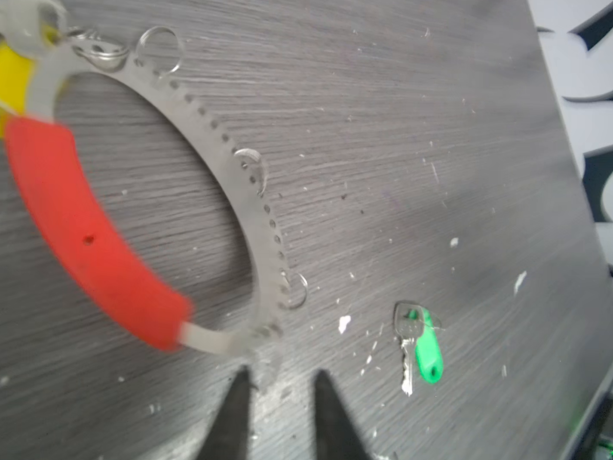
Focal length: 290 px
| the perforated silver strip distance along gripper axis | 9.0 cm |
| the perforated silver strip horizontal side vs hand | left |
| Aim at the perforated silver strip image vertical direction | up |
